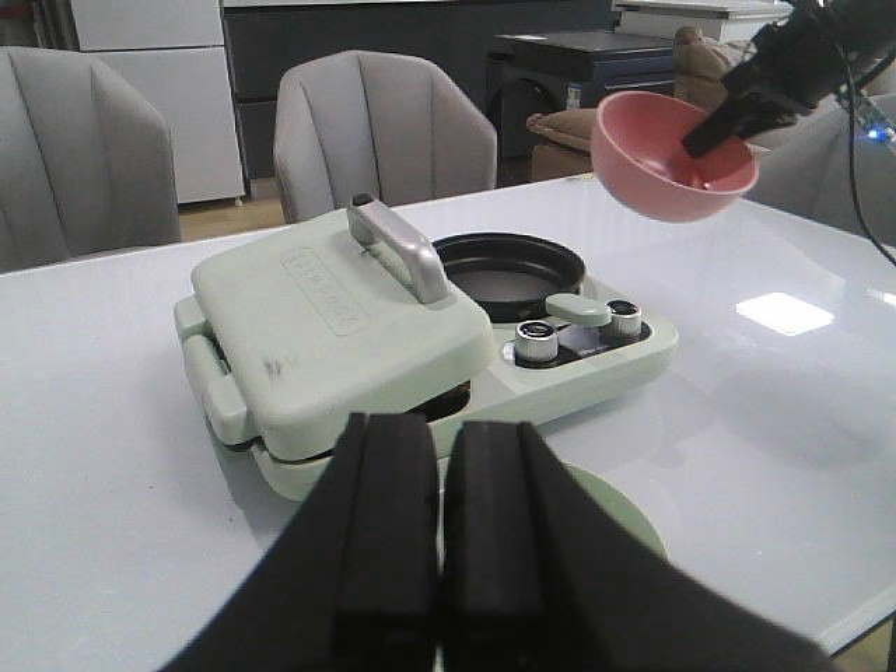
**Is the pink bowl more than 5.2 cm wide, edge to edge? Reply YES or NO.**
YES

